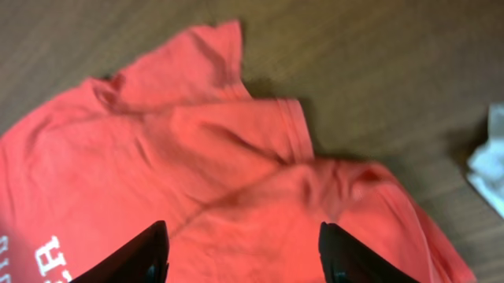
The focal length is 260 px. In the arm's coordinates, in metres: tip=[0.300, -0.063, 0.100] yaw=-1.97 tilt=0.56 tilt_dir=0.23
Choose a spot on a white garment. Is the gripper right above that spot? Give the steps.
White garment: pixel (485, 177)
Spot straight below the gripper: (299, 188)
Gap right in the image ≈ 0.111 m
Gap up in the image ≈ 0.015 m
Image right, in the arm's axes = (cos(yaw), sin(yaw)) = (cos(-1.97), sin(-1.97)) = (-0.389, -0.921)
Image up, in the arm's axes = (-sin(yaw), cos(yaw)) = (0.921, -0.389)
Move = gap right × image right + gap up × image up = 0.111 × (-0.389, -0.921) + 0.015 × (0.921, -0.389) = (-0.029, -0.108) m
New position = tip + move = (0.300, -0.063) + (-0.029, -0.108) = (0.271, -0.171) m
Distance to move = √((-0.029)² + (-0.108)²) = 0.112 m
Lined up (within 0.02 m)? 0.112 ≥ 0.02, so no
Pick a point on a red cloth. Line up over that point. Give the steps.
Red cloth: pixel (154, 145)
Spot straight below the gripper: (299, 188)
Gap right in the image ≈ -0.142 m
Gap up in the image ≈ 0.033 m
Image right, in the arm's axes = (cos(yaw), sin(yaw)) = (cos(-1.97), sin(-1.97)) = (-0.389, -0.921)
Image up, in the arm's axes = (-sin(yaw), cos(yaw)) = (0.921, -0.389)
Move = gap right × image right + gap up × image up = -0.142 × (-0.389, -0.921) + 0.033 × (0.921, -0.389) = (0.086, 0.118) m
New position = tip + move = (0.300, -0.063) + (0.086, 0.118) = (0.386, 0.055) m
Distance to move = √(0.086² + 0.118²) = 0.146 m
Lined up before moving (within 0.02 m)? 0.146 ≥ 0.02, so no
